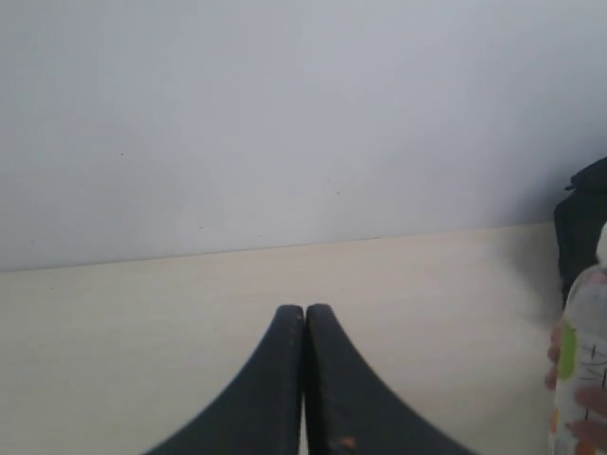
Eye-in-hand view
### Please tell me the depth of the surface at [59, 17] as seen from the camera.
Options: 582 mm | 924 mm | 2325 mm | 1466 mm
582 mm

### What distance is there between the surface at [422, 409] and the surface at [400, 322]?
Options: 126 mm | 76 mm | 46 mm
126 mm

### how far away is the surface at [355, 232] from the camera in this shot
Options: 734 mm | 3700 mm | 2158 mm | 1258 mm
734 mm

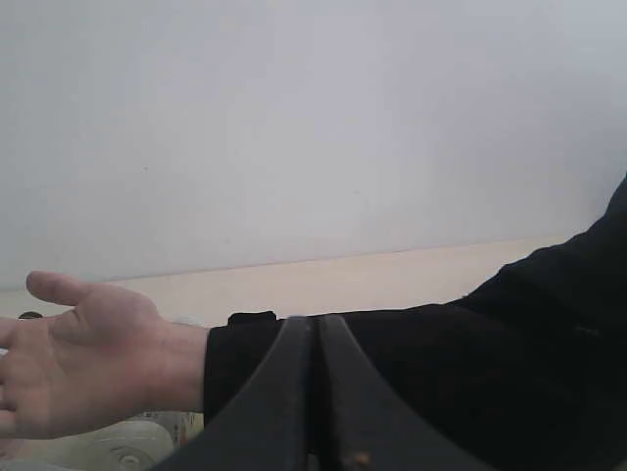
### Please tell me the depth of the surface at [242, 398] as seen from the camera.
Options: 79 mm | 49 mm
79 mm

### What distance is there between the surface at [373, 375] and the surface at [551, 392]?
Options: 208 mm | 142 mm
208 mm

### how far away is the surface at [507, 65] from the camera in this shot
Options: 1182 mm | 639 mm | 4037 mm | 2184 mm
639 mm

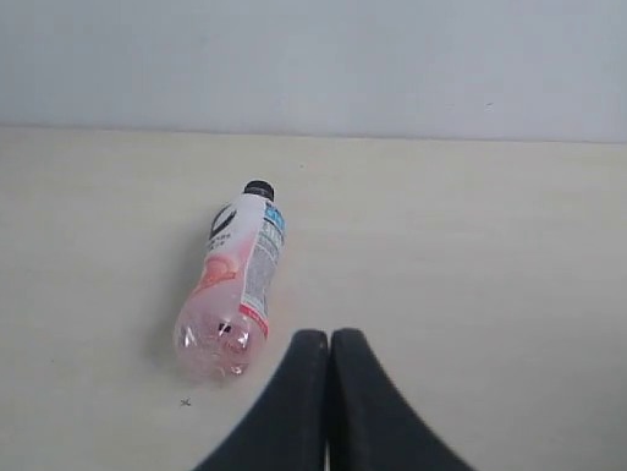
### Please tell me the depth of the surface at [491, 239] as seen from the camera.
Options: 537 mm | 155 mm | 289 mm | 83 mm
537 mm

### What distance is there between the surface at [121, 32] and the surface at [307, 104]?
Options: 242 mm | 151 mm
242 mm

### how far away is the surface at [257, 218] from the camera in this shot
Options: 517 mm | 774 mm
517 mm

